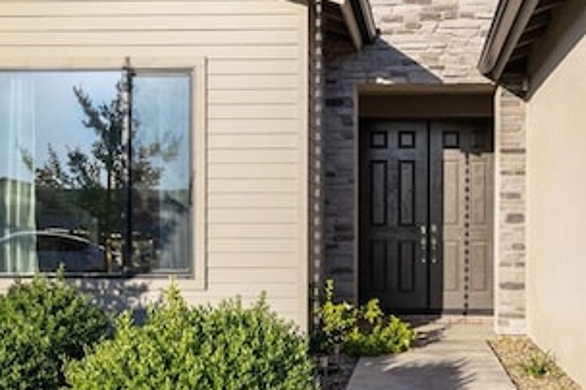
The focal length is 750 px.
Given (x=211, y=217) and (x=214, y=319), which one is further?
(x=211, y=217)

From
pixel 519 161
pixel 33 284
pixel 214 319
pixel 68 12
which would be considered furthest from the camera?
pixel 519 161

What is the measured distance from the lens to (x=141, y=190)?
6.46 meters

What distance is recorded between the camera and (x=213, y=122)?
640 cm

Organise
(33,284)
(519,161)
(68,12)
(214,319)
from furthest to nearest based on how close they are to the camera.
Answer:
(519,161) → (68,12) → (33,284) → (214,319)

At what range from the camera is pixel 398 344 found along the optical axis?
24.3 ft

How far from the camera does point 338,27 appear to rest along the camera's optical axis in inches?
304

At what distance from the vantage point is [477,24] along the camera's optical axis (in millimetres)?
8365

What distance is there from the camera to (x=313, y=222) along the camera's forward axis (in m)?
7.29

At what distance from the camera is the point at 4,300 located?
17.6 feet

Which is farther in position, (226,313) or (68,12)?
(68,12)

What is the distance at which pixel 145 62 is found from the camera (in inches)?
256

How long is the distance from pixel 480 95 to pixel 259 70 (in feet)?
12.3

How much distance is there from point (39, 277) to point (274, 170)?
6.38 feet

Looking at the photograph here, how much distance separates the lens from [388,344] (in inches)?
290

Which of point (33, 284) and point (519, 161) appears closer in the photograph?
point (33, 284)

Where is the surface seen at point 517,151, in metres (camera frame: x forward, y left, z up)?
(8.26, -2.53, 0.49)

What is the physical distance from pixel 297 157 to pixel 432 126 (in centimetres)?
358

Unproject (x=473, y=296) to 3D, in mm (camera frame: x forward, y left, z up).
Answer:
(9375, -2305, -1294)

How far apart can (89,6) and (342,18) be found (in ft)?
7.16

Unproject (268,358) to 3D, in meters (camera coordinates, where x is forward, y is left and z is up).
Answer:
(3.71, 0.11, -0.80)

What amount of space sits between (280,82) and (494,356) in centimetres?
333

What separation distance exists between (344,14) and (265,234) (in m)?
2.12
